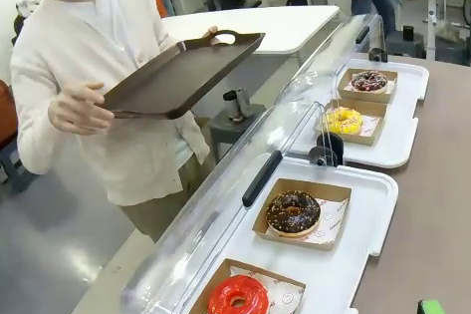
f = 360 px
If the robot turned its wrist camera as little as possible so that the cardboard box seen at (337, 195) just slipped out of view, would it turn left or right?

left

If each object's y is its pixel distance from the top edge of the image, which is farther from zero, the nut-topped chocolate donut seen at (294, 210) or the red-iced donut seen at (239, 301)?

the red-iced donut

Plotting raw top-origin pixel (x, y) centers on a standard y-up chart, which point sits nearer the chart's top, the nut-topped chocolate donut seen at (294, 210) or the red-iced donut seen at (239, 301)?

the red-iced donut

